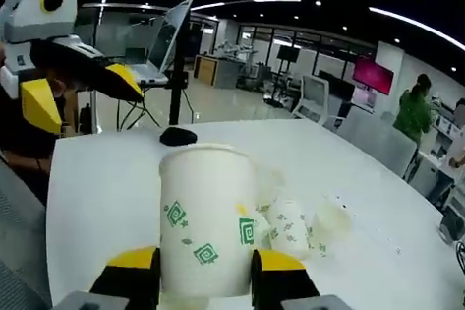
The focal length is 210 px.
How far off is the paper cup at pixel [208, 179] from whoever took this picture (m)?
Its depth is about 0.108 m.
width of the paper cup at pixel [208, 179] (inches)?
2.0 in, roughly.
